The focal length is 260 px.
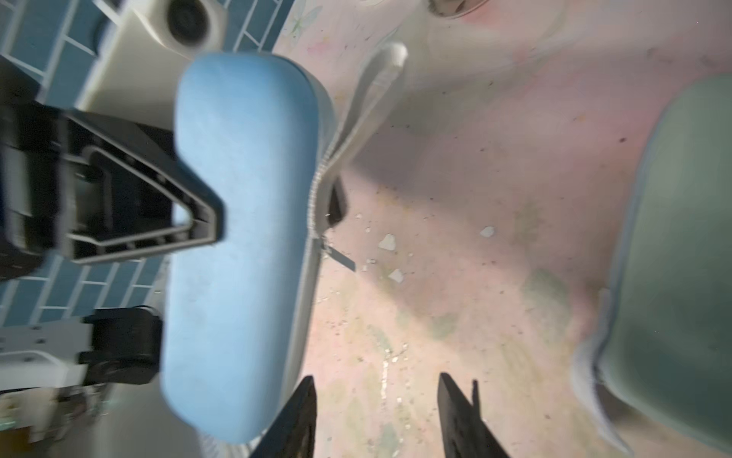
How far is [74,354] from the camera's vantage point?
296 millimetres

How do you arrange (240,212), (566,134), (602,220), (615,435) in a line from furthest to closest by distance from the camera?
(566,134) > (602,220) > (615,435) > (240,212)

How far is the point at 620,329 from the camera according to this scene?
0.142m

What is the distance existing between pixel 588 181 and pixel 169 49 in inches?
10.85

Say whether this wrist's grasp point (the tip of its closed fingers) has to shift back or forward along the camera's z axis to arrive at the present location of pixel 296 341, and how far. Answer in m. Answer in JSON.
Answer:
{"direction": "forward", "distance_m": 0.019}

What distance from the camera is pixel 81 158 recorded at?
11.5cm

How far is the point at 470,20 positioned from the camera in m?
0.281

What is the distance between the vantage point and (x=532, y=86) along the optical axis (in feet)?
0.752

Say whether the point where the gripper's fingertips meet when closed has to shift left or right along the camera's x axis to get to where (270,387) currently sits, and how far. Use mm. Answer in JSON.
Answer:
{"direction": "left", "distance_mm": 45}

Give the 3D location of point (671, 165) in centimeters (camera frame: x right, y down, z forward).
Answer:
(17.0, -3.8, 14.4)

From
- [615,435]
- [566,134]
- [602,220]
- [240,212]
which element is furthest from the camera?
[566,134]

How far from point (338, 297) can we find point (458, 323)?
139 mm

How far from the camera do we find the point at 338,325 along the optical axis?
29.5 centimetres

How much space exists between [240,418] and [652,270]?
22.5 centimetres

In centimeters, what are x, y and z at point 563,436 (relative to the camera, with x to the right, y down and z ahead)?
(12.8, 12.2, 16.9)

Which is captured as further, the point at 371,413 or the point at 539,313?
the point at 371,413

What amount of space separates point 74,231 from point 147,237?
0.040 m

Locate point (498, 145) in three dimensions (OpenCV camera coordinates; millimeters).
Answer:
(118, -78, 235)

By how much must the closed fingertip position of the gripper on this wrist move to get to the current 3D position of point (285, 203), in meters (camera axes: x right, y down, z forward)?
(-0.032, -0.062, 0.000)

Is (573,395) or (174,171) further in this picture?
(573,395)

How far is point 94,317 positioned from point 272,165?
404 mm

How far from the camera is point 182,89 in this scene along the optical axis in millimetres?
102

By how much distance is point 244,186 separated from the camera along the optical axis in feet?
0.322

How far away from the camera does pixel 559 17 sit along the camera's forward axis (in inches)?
9.01

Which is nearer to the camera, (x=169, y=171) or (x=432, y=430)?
(x=169, y=171)

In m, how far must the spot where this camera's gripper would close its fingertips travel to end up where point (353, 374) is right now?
0.195

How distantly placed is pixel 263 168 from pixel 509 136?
0.730ft
